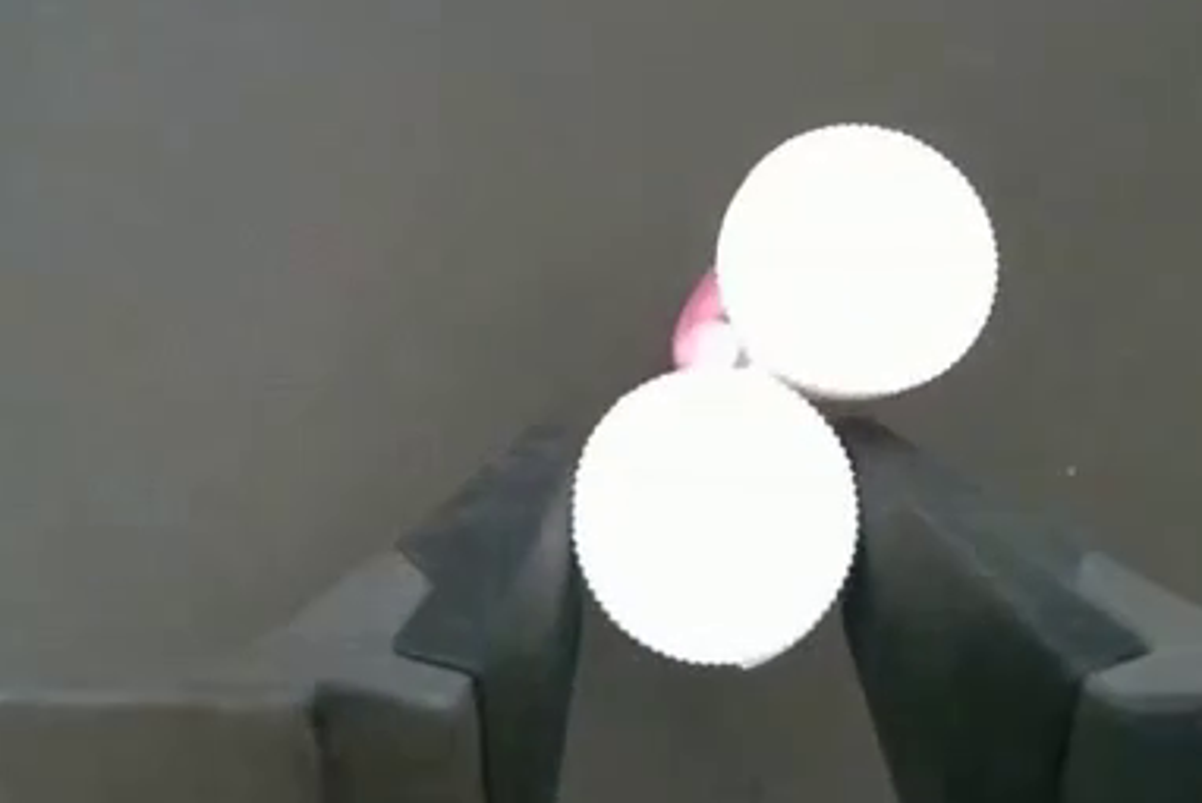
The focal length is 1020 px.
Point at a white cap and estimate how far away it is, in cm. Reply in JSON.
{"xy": [712, 495], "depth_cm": 9.1}
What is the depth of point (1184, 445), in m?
0.16
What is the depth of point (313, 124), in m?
0.16
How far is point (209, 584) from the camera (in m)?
0.14
